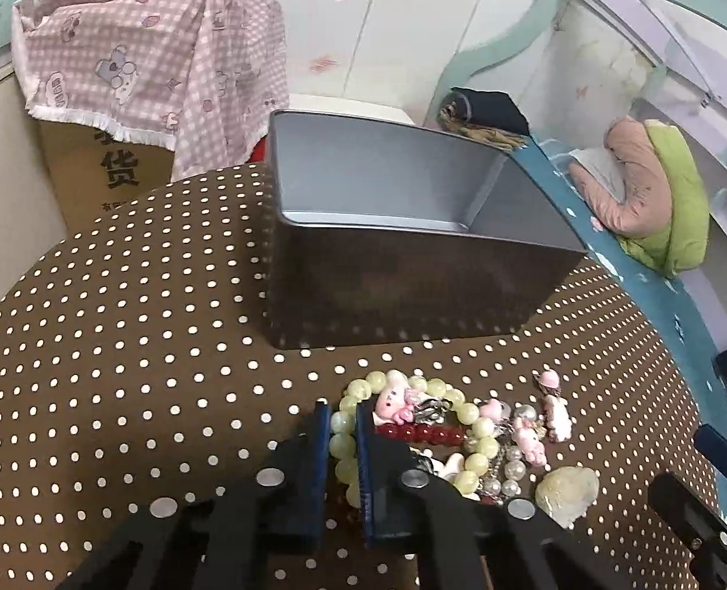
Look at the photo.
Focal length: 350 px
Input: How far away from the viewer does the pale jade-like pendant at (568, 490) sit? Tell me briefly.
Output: Estimated at 12.5 cm.
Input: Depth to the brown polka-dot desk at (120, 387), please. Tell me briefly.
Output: Approximately 11.3 cm.
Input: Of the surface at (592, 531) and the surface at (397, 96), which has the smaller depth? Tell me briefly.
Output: The closer one is the surface at (592, 531).
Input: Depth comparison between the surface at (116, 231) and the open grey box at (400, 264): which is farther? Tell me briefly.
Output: Farther: the surface at (116, 231)
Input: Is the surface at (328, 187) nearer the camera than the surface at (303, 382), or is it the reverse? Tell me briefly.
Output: The surface at (303, 382) is closest.
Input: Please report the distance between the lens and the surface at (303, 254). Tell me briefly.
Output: It's 10.5 cm away.
